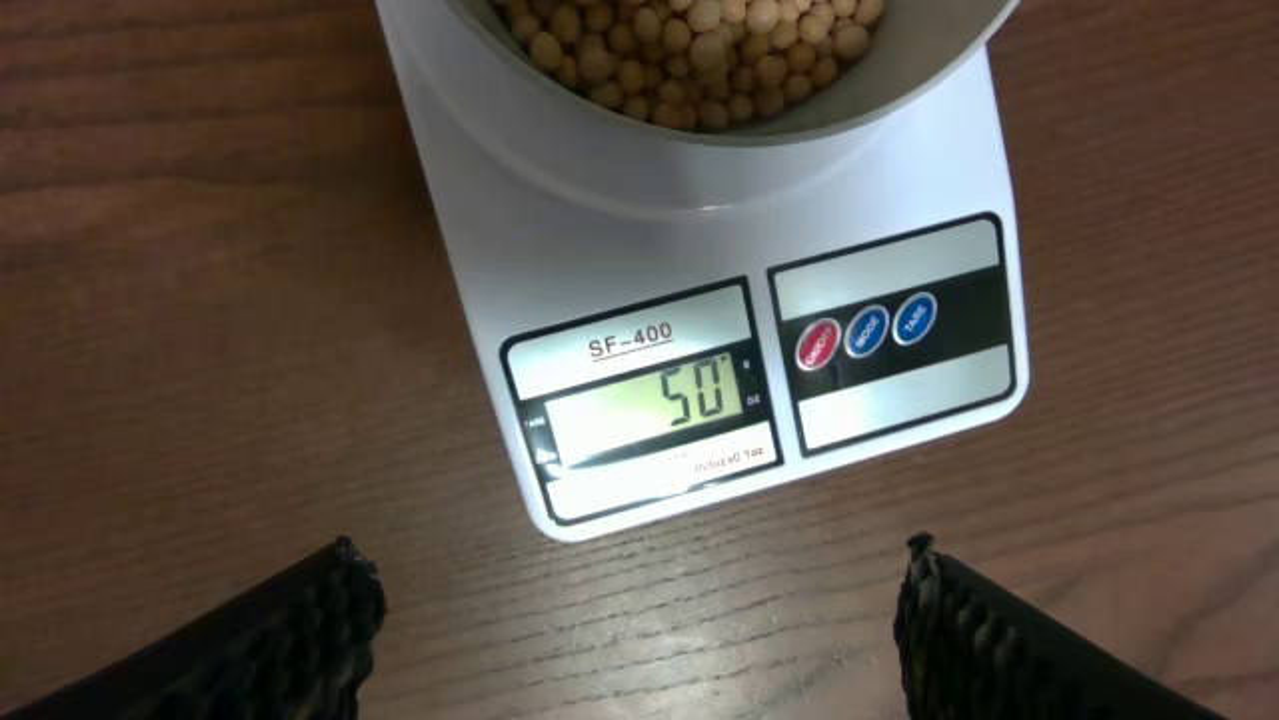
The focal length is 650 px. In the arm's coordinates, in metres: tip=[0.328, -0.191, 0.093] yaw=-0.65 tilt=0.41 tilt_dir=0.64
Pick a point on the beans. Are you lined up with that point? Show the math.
Beans: pixel (700, 51)
Where the gripper would land: (605, 463)
Error right in the image ≈ 0.017 m
Error up in the image ≈ 0.096 m
Image right, in the arm's axes = (cos(yaw), sin(yaw)) = (cos(-0.65), sin(-0.65)) = (0.796, -0.605)
Image up, in the arm's axes = (-sin(yaw), cos(yaw)) = (0.605, 0.796)
Move = error right × image right + error up × image up = 0.017 × (0.796, -0.605) + 0.096 × (0.605, 0.796) = (0.072, 0.066) m
Target = tip + move = (0.328, -0.191) + (0.072, 0.066) = (0.400, -0.125) m
Distance to move = √(0.072² + 0.066²) = 0.098 m
Lined up (within 0.02 m)? 0.098 ≥ 0.02, so no
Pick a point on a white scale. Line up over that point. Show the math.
White scale: pixel (502, 263)
Where the gripper would land: (605, 463)
Error right in the image ≈ -0.027 m
Error up in the image ≈ 0.054 m
Image right, in the arm's axes = (cos(yaw), sin(yaw)) = (cos(-0.65), sin(-0.65)) = (0.796, -0.605)
Image up, in the arm's axes = (-sin(yaw), cos(yaw)) = (0.605, 0.796)
Move = error right × image right + error up × image up = -0.027 × (0.796, -0.605) + 0.054 × (0.605, 0.796) = (0.011, 0.059) m
Target = tip + move = (0.328, -0.191) + (0.011, 0.059) = (0.339, -0.132) m
Distance to move = √(0.011² + 0.059²) = 0.060 m
Lined up before the move (within 0.02 m)? 0.060 ≥ 0.02, so no
